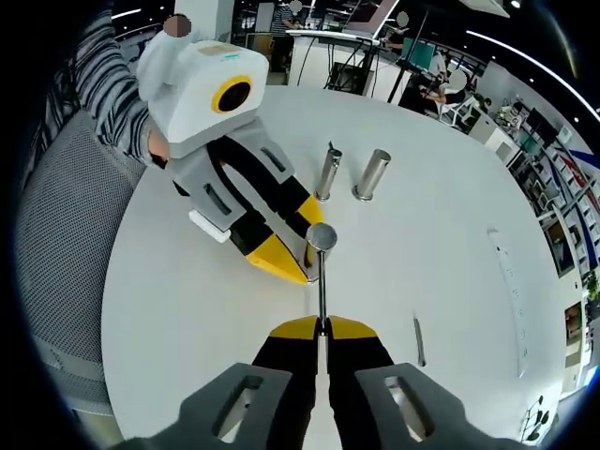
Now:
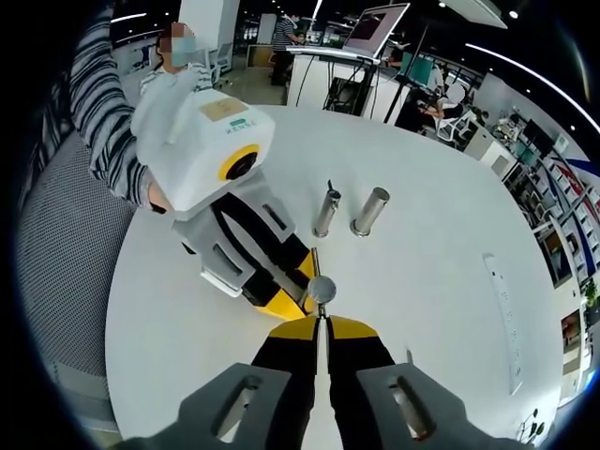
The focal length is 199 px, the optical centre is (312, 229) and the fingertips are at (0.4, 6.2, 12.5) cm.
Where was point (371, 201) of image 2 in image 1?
[372, 164]
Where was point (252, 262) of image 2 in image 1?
[244, 203]
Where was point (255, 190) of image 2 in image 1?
[253, 135]
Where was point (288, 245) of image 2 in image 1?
[286, 186]
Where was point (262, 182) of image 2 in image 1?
[260, 128]
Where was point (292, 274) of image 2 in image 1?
[292, 220]
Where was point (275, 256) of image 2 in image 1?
[273, 201]
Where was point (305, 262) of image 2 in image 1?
[304, 205]
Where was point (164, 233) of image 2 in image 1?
[166, 197]
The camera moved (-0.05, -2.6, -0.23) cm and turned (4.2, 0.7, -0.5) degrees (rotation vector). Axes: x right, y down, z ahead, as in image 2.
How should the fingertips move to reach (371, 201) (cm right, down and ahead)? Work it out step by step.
Match in image 1: (372, 164)
Lens distortion: too large to triangulate
Estimated depth: about 20.1 cm
Right of the camera: about 6.2 cm
Down from the camera: about -2.9 cm
Offset = (right, down, depth) - fingertips = (6.2, -2.9, 20.1) - (0.4, 6.2, 12.5) = (5.8, -9.1, 7.6) cm
If I closed now, would that point be between the fingertips? no
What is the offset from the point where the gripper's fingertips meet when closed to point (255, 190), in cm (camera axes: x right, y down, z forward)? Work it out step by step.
Match in image 1: (253, 135)
Lens distortion: too large to triangulate
Estimated depth: about 15.2 cm
Right of the camera: about -4.5 cm
Down from the camera: about -3.1 cm
Offset = (right, down, depth) - fingertips = (-4.5, -3.1, 15.2) - (0.4, 6.2, 12.5) = (-4.9, -9.3, 2.7) cm
If I closed now, would that point be between the fingertips? no
